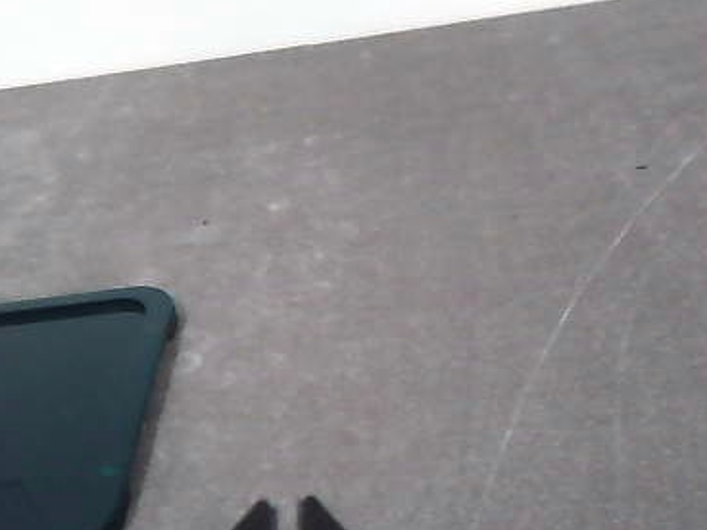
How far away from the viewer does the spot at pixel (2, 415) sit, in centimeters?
That's 33.1 centimeters.
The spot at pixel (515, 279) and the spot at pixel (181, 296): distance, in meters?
I'd say 0.152 meters.
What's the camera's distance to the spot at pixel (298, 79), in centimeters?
64.4 centimeters.
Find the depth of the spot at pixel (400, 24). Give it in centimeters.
It's 70.2 centimeters away.
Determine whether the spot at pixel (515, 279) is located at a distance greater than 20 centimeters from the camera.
yes
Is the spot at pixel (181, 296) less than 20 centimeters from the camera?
no
